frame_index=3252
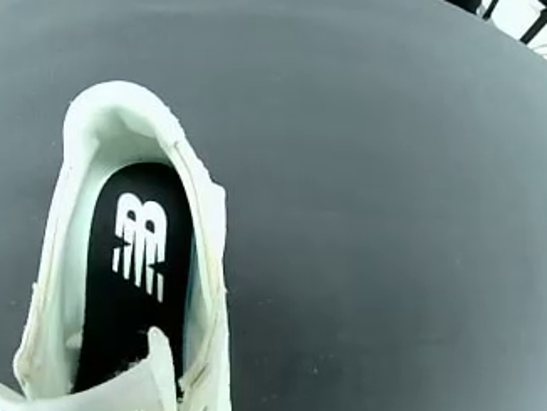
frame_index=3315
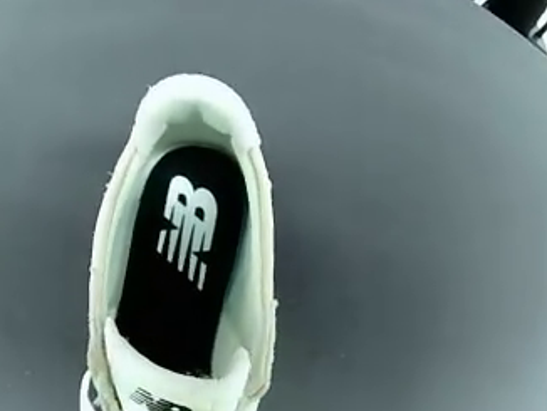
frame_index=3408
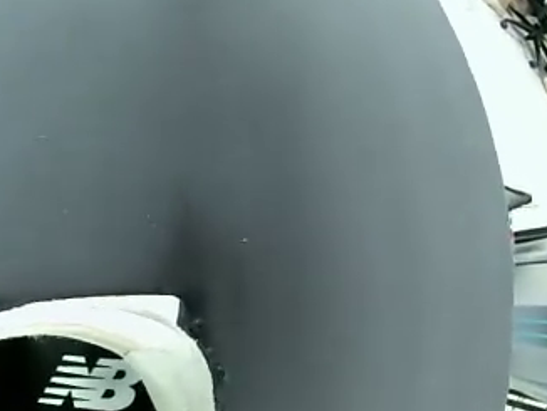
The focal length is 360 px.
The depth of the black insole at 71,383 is 141 mm.
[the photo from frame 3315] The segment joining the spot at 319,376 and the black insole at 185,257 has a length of 128 mm.
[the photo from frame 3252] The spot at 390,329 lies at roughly 233 mm from the camera.
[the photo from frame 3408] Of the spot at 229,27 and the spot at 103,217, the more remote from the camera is the spot at 229,27.
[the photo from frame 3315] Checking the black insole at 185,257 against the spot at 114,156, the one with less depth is the black insole at 185,257.
